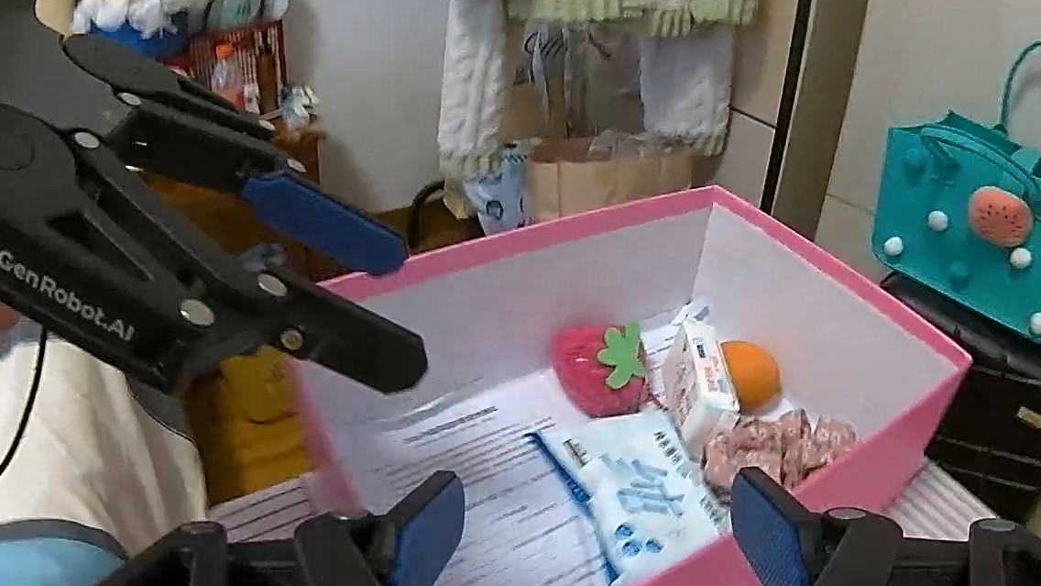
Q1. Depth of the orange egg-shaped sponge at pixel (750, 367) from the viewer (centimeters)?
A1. 41.1

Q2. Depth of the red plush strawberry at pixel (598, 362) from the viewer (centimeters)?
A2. 39.9

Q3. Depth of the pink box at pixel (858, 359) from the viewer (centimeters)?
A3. 37.4

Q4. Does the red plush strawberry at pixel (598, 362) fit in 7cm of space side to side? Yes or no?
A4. Yes.

